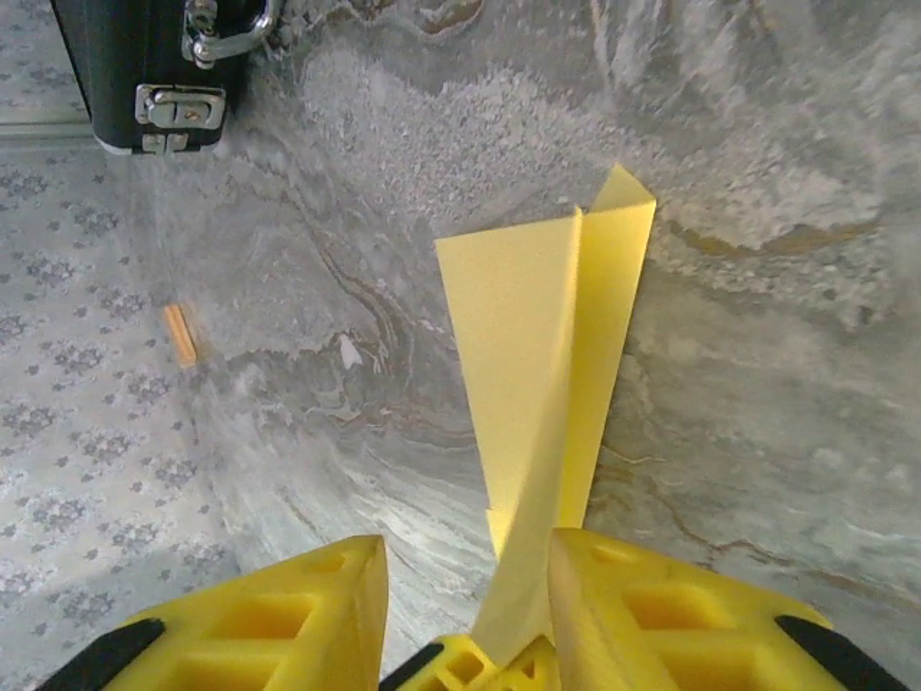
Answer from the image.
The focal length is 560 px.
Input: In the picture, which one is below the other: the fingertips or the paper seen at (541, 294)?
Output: the fingertips
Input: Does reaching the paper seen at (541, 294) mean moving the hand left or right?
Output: right
